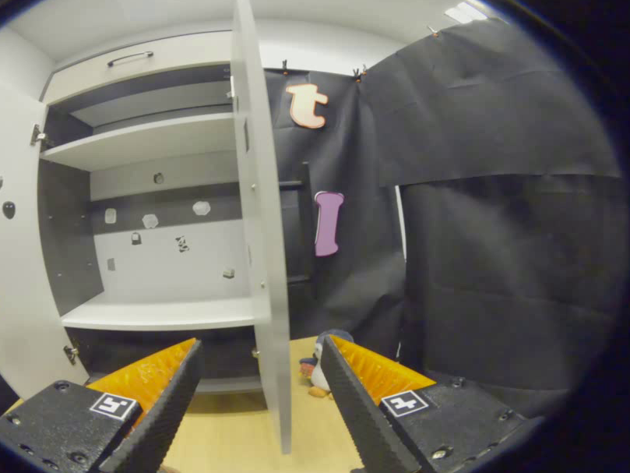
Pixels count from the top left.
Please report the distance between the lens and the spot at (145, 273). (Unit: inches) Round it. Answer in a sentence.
The distance between the camera and the spot at (145, 273) comes out to 24 inches.
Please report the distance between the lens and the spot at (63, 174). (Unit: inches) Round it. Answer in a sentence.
The distance between the camera and the spot at (63, 174) comes out to 15 inches.
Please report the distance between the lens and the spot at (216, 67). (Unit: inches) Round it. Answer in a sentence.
The distance between the camera and the spot at (216, 67) comes out to 16 inches.
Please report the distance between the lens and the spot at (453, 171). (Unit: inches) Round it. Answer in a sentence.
The distance between the camera and the spot at (453, 171) comes out to 31 inches.
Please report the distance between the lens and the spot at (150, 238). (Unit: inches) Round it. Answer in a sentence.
The distance between the camera and the spot at (150, 238) comes out to 25 inches.
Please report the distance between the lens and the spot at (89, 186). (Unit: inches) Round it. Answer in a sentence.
The distance between the camera and the spot at (89, 186) comes out to 21 inches.
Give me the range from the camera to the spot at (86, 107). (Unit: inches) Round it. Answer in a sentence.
The spot at (86, 107) has a depth from the camera of 14 inches.
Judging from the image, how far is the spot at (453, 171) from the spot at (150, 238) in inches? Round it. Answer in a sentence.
Between the spot at (453, 171) and the spot at (150, 238), the distance is 41 inches.
